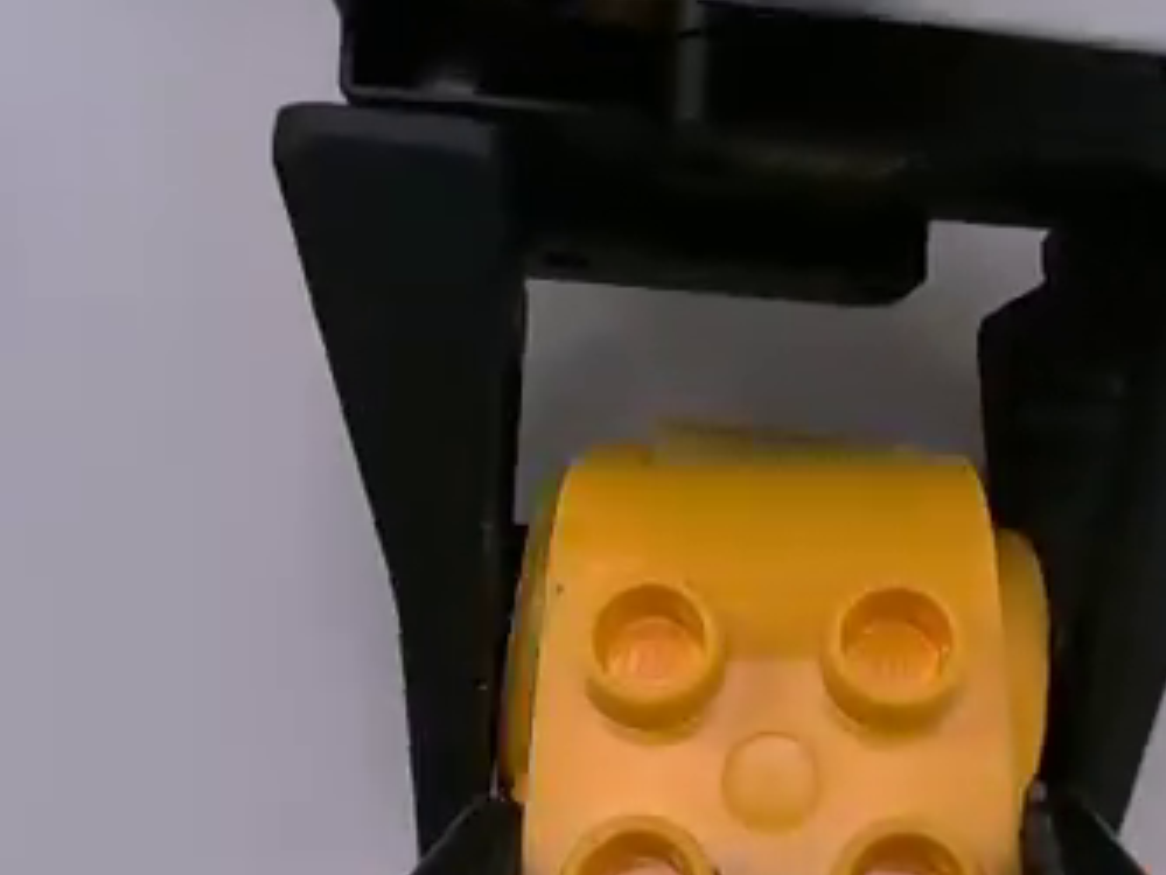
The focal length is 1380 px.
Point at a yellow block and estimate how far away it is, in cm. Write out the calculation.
Pixel: (779, 652)
Edge pixels: (525, 814), (1015, 818)
Span in the image = √((1015 - 525)² + (818 - 814)²) = 490 px
Real span ≈ 3.1 cm
Distance = focal length × real span / span in the image = 1380 × 3.1 / 490 = 8.7 cm
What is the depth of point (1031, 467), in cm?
16.2
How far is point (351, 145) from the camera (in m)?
0.116
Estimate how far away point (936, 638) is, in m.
0.094
